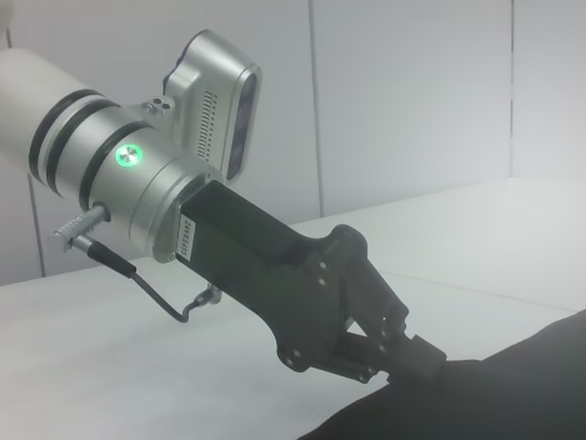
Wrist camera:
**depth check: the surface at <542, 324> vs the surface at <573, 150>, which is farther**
surface at <573, 150>

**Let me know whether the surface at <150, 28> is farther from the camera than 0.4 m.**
Yes.

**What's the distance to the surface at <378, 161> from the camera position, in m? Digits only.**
1.120

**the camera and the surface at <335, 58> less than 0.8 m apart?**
No.

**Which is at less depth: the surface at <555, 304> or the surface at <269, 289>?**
surface at <269, 289>

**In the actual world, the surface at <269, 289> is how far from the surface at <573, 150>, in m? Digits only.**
0.926

